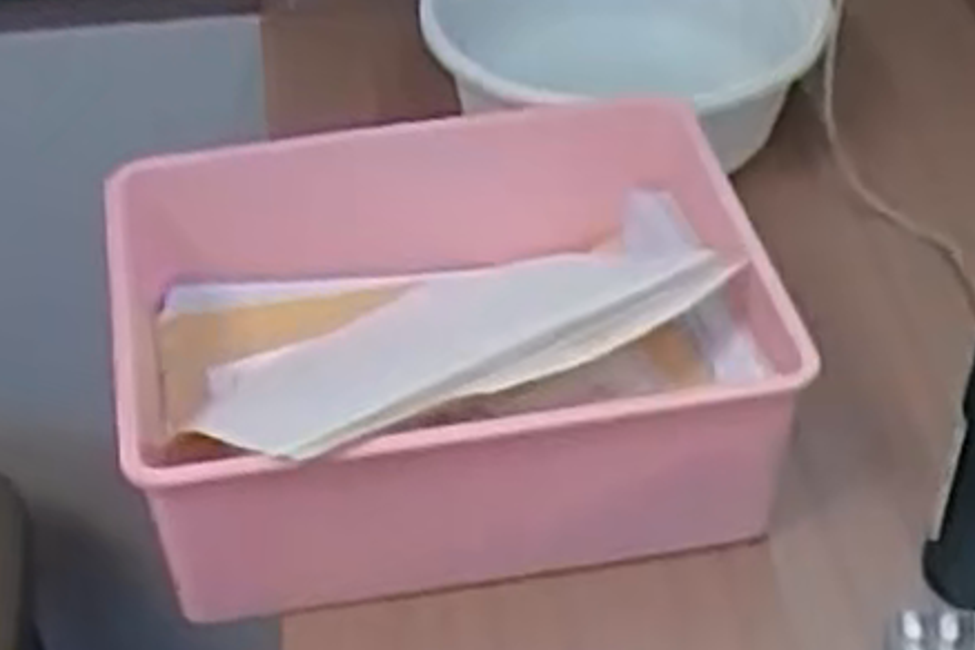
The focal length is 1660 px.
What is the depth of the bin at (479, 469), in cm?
80.1
